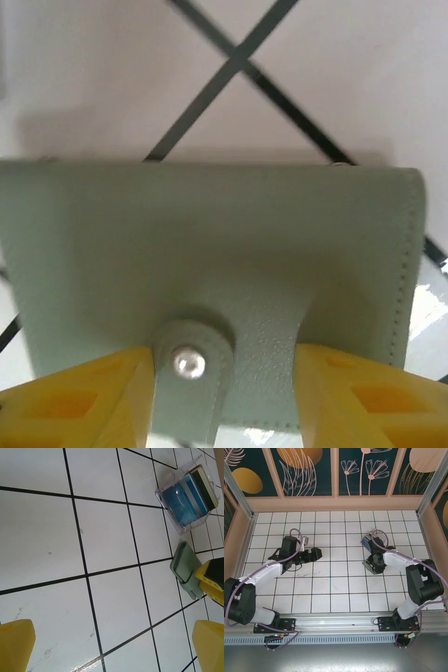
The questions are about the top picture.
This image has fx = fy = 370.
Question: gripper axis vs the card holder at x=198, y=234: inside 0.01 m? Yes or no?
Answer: No

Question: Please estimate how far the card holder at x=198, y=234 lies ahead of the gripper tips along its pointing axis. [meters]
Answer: Something like 0.01 m.

